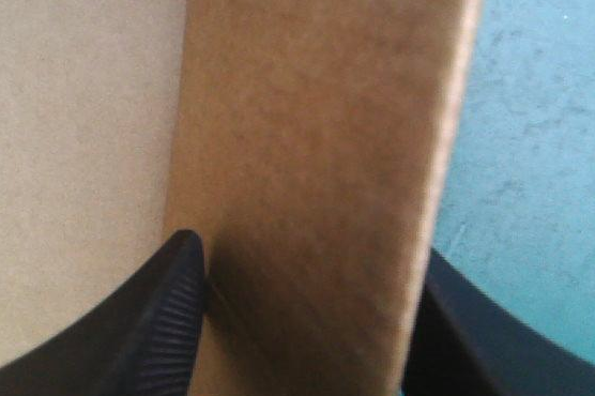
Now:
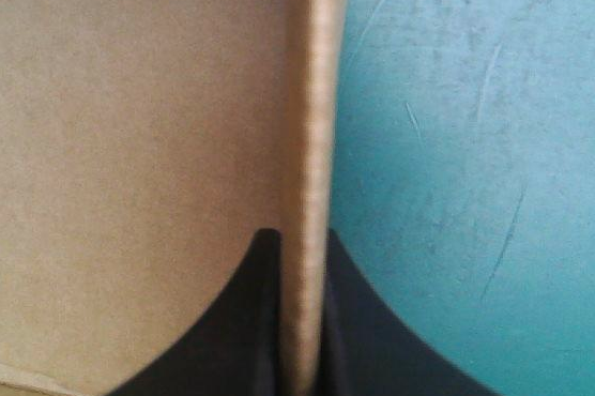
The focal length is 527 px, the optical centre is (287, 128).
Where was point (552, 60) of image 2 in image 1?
[515, 247]
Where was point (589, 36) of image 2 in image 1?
[554, 229]
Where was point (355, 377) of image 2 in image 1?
on the gripper
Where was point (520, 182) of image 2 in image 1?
hidden
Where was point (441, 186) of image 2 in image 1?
hidden
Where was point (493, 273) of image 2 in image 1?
out of view
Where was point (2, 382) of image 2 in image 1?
out of view
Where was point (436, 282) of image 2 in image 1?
out of view
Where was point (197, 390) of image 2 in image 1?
on the gripper
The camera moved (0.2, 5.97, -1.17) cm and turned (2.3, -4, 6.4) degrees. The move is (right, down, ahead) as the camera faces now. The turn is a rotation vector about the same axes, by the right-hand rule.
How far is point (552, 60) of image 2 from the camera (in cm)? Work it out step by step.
In image 1: (515, 247)
Lens distortion: small
With the camera's turn undone = (515, 247) rotated by (-2.3, 4, -6.4) degrees = (576, 244)
Shift in y = 244 - 60 = 184 px
Pixels from centre = 244 - 128 = 116 px
Depth = (focal length * move down - pixels from centre * move ahead) / shift = (527 * 5.97 - 116 * (-1.17)) / 184 = (3146.19 - (-135.72)) / 184 = 3281.91 / 184 = 17.8 cm
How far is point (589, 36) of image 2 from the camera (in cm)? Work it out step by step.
In image 1: (554, 229)
Lens distortion: small
With the camera's turn undone = (554, 229) rotated by (-2.3, 4, -6.4) degrees = (616, 222)
Shift in y = 222 - 36 = 186 px
Pixels from centre = 222 - 128 = 94 px
Depth = (focal length * move down - pixels from centre * move ahead) / shift = (527 * 5.97 - 94 * (-1.17)) / 186 = (3146.19 - (-109.98)) / 186 = 3256.17 / 186 = 17.5 cm
